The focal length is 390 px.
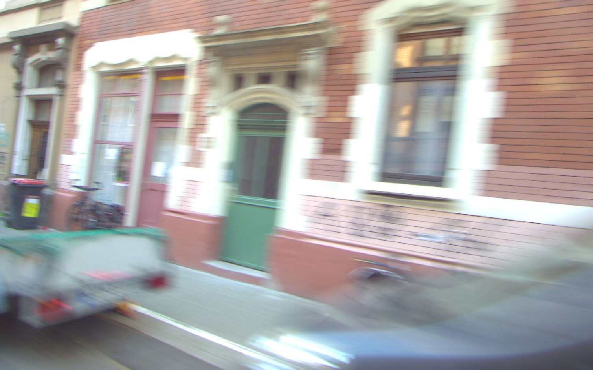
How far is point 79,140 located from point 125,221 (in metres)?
2.44

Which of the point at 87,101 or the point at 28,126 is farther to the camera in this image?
the point at 28,126

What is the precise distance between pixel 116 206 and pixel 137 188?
1.75ft

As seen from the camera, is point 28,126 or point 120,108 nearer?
point 120,108

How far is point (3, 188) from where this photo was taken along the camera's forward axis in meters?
9.46

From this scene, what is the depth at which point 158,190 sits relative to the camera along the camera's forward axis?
7.61 meters

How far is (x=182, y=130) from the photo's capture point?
7.00 metres

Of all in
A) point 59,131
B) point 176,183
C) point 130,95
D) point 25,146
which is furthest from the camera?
point 25,146

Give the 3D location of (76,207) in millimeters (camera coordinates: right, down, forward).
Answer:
(-4894, 469, 7982)

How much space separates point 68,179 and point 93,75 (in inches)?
92.4

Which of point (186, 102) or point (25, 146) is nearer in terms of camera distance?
point (186, 102)

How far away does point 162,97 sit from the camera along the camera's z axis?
8.06 m

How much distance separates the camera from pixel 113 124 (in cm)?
873

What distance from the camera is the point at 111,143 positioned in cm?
828

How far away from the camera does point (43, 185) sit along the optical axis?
815cm

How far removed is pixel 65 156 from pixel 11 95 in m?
3.20

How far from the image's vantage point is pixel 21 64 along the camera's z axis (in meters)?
9.60

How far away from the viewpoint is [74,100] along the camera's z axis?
8.60m

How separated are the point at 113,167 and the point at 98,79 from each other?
6.40 ft

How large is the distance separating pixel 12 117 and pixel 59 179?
2863 millimetres

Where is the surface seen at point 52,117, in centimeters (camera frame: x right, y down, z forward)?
(-638, -166, 942)

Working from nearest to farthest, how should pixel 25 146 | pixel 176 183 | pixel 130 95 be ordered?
pixel 176 183 → pixel 130 95 → pixel 25 146

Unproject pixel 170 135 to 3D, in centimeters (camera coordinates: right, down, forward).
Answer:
(-277, -100, 789)
